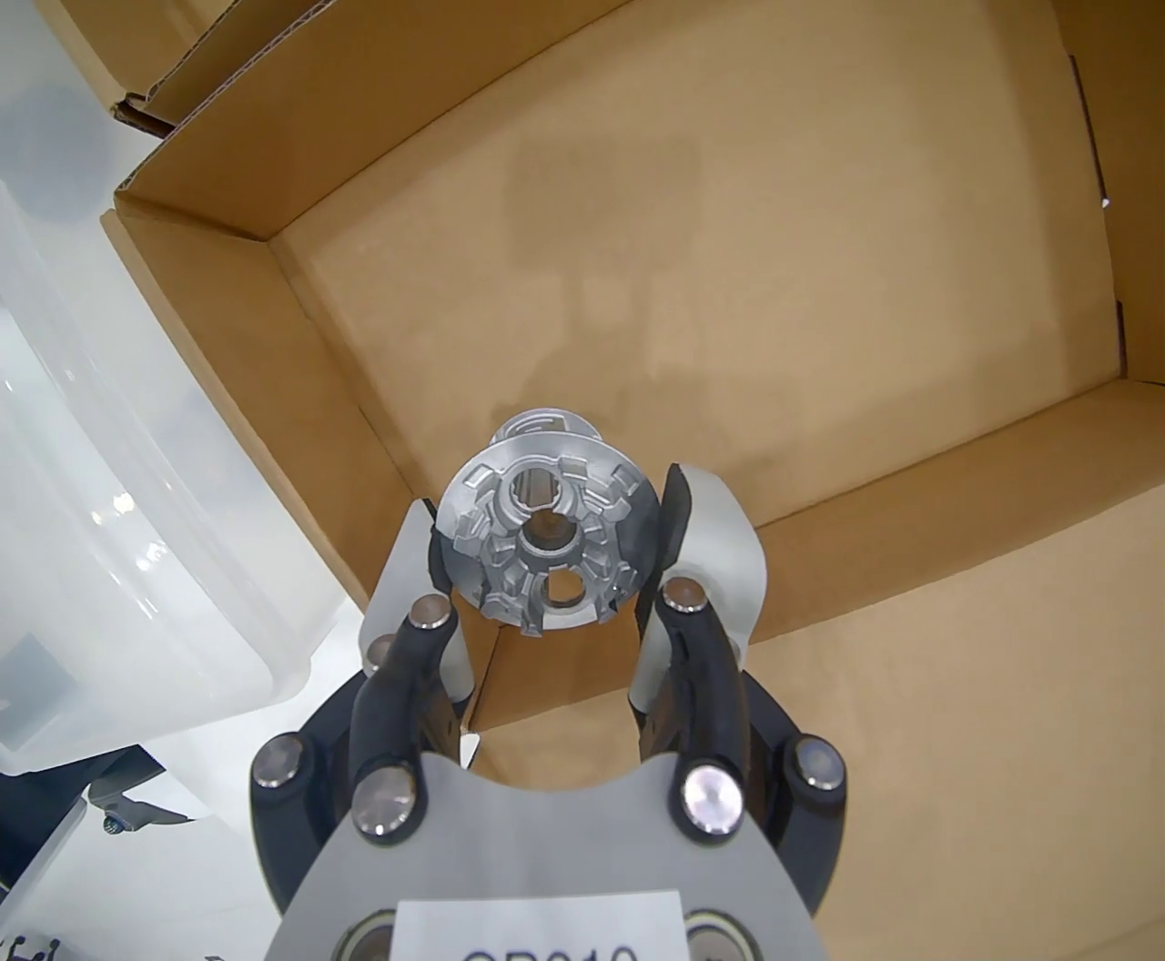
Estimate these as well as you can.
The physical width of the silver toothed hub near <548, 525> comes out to 2.1 inches.
